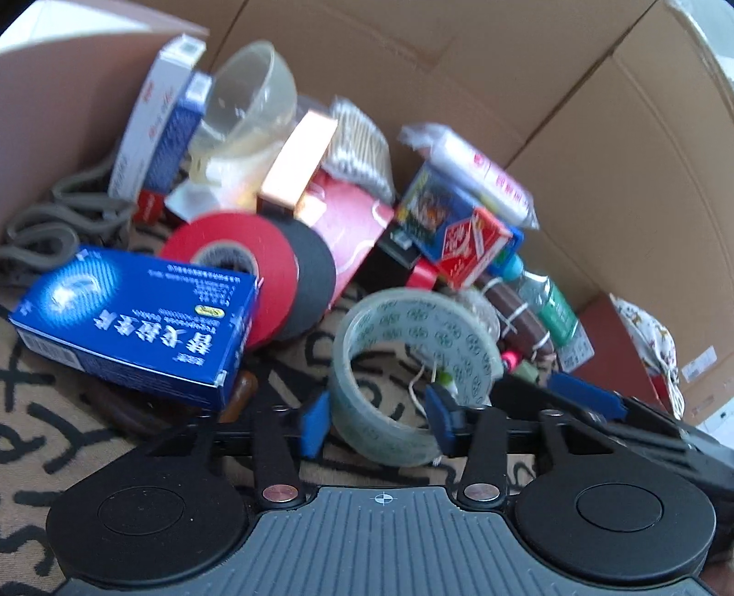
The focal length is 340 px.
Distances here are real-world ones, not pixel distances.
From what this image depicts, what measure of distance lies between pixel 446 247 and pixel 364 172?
0.283ft

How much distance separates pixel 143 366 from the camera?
9.2 cm

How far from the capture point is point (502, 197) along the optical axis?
25.8 cm

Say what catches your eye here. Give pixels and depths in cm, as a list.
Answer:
- blue box (137, 321): 10.3 cm
- patterned tape roll (413, 366): 24.6 cm
- red tape (239, 262): 15.7 cm

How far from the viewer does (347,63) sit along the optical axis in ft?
0.896

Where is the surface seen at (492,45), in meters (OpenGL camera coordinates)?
(0.110, 0.263, -0.250)

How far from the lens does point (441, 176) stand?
0.829 ft

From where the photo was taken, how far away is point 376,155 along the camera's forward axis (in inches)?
10.66

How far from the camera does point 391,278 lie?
266mm

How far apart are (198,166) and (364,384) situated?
175mm

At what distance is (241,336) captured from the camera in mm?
121

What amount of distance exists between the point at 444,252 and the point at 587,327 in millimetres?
279

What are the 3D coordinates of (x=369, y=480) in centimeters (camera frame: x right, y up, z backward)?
(-0.6, -8.8, -16.4)

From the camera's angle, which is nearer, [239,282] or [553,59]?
[239,282]

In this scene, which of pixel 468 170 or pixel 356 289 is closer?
pixel 468 170

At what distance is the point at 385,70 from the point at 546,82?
16.7cm

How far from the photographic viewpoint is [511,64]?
10.25 inches

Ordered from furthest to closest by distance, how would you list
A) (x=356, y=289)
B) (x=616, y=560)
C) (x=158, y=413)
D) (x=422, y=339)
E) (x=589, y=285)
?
(x=589, y=285), (x=356, y=289), (x=422, y=339), (x=158, y=413), (x=616, y=560)
